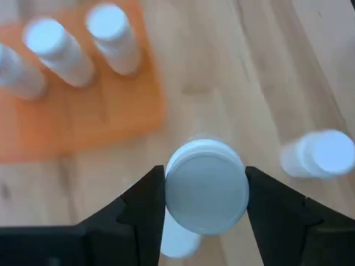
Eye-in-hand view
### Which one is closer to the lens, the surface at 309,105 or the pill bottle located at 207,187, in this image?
the pill bottle located at 207,187

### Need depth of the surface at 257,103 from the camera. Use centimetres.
27.5 centimetres

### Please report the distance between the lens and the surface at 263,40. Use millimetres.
295 millimetres

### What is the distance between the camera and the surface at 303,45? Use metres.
0.292 metres

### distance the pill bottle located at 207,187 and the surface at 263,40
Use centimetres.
25.9 centimetres

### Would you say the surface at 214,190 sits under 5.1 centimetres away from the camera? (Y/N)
N

